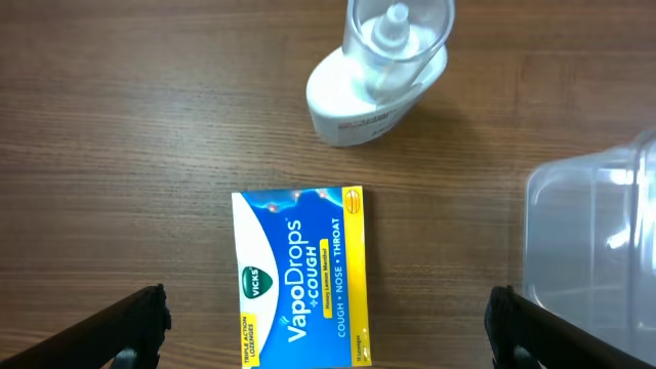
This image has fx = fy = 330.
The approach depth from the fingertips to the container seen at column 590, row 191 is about 5 inches.
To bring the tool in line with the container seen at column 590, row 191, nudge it right.
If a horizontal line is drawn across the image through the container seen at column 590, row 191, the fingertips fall below it.
